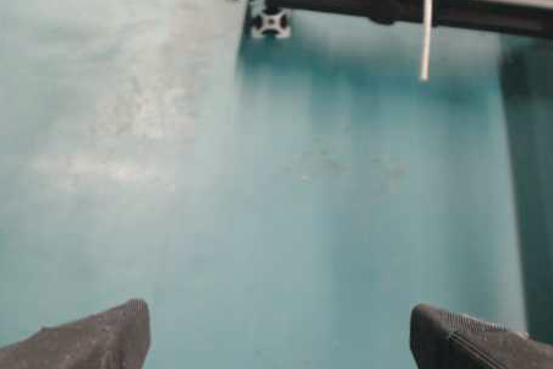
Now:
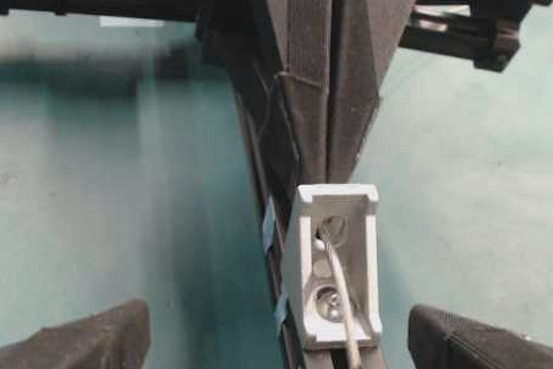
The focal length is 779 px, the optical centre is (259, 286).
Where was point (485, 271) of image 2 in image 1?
out of view
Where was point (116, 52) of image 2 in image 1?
[468, 54]
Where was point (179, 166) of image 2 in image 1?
[524, 172]
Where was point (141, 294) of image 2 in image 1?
[501, 282]
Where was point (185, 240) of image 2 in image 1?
[532, 240]
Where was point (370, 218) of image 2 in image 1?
out of view
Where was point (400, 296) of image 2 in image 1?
out of view
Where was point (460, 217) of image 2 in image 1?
out of view
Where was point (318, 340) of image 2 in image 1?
out of view
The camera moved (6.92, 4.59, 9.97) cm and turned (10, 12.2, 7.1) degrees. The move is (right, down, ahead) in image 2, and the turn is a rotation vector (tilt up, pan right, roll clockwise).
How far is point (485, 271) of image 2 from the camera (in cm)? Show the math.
Same point in image 1: out of view, so can't triangulate
Depth ≈ 26.3 cm
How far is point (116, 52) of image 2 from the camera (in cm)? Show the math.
Same point in image 1: (468, 54)
Lens distortion: small
Corrected for the turn = (468, 54) rotated by (-10, -12.2, -7.1) degrees = (273, 188)
Shift in x = 273 - 116 = 157 px
Pixels from centre = 273 - 259 = 14 px
Depth = (focal length · move right - pixels from centre · move ahead) / shift = (779 · 6.92 - 14 · 9.97) / 157 = (5390.68 - 139.58) / 157 = 5251.1 / 157 = 33.4 cm
